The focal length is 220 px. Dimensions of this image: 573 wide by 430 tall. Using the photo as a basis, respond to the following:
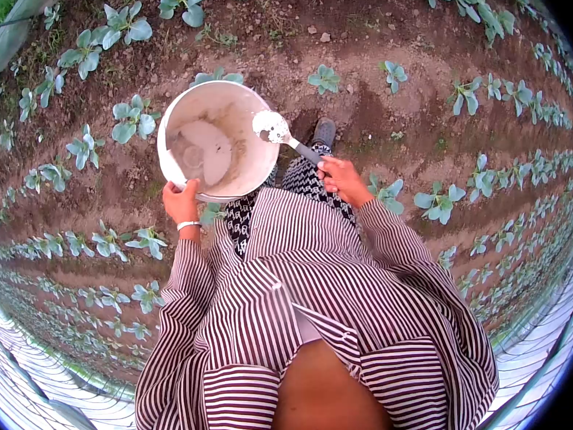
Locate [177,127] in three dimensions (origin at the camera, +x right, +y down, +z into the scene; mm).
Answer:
(-394, -317, 698)

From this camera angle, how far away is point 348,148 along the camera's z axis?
1.164 m

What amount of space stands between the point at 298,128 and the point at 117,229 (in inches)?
54.18

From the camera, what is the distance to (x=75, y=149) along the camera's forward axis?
0.796 m

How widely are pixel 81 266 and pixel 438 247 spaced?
10.427 feet

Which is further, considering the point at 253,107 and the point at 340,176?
the point at 253,107

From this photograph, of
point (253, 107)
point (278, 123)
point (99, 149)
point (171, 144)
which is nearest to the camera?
point (278, 123)

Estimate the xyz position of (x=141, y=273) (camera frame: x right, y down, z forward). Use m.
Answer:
(-1.181, 0.501, 1.519)

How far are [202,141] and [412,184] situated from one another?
3.848 feet

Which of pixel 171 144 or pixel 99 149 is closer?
pixel 171 144

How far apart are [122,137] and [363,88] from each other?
3.949 feet

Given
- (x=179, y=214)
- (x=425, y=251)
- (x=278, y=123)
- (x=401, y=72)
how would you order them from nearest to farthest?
(x=425, y=251) → (x=179, y=214) → (x=278, y=123) → (x=401, y=72)

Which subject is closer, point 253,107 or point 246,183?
point 253,107

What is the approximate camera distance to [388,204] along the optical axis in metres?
1.152

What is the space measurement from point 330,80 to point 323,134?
287mm

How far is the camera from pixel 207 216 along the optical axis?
1.213m

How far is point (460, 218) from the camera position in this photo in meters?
1.402

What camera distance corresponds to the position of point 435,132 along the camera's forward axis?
3.599 ft

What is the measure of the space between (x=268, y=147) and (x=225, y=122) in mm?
220

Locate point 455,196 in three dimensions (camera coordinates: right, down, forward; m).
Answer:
(1.046, -0.093, 1.083)

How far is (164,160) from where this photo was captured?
0.430 m

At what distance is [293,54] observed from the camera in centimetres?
89.0

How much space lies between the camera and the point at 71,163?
94.5cm
